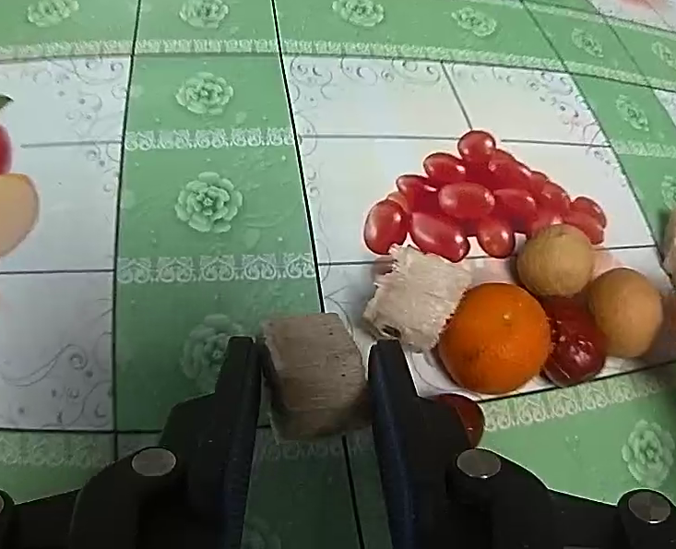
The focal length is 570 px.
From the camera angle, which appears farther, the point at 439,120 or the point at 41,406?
the point at 439,120

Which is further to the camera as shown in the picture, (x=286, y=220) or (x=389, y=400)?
(x=286, y=220)

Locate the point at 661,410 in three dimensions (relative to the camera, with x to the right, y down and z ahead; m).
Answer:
(0.108, 0.047, 0.165)

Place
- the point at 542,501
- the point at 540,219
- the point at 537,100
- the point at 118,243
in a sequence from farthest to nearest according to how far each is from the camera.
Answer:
the point at 537,100
the point at 540,219
the point at 118,243
the point at 542,501

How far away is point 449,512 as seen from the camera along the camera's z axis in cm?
7.8

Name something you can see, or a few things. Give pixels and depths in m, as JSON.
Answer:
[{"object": "brown cube", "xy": [316, 373], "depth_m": 0.115}, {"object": "desk", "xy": [208, 36], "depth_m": 0.208}]

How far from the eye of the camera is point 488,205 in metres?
0.190

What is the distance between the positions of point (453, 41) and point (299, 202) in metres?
0.119

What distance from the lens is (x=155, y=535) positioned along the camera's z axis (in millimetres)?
72

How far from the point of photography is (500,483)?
0.258 ft

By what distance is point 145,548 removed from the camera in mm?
69

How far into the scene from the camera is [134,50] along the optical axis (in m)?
0.199

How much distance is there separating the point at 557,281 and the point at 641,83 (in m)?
0.166

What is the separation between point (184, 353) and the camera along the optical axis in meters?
0.146

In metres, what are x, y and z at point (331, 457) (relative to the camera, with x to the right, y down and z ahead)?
(-0.001, 0.047, 0.141)

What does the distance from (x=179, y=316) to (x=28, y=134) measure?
88mm

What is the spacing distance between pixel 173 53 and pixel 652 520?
210 mm

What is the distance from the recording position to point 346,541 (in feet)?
0.428
